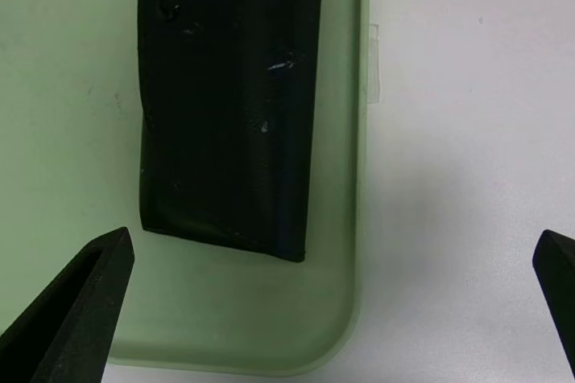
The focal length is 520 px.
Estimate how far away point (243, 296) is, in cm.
22.4
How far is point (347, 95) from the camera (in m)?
0.21
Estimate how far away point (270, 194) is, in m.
0.18
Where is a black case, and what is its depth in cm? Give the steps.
Pixel: (227, 114)
Edge pixels: (142, 117), (313, 119)
Size in pixels = √((313 - 142)² + (119 - 117)²) = 171 px
Real size ≈ 6.4 cm
Depth = focal length · real size / size in pixels = 520 · 6.4 / 171 = 19.5 cm
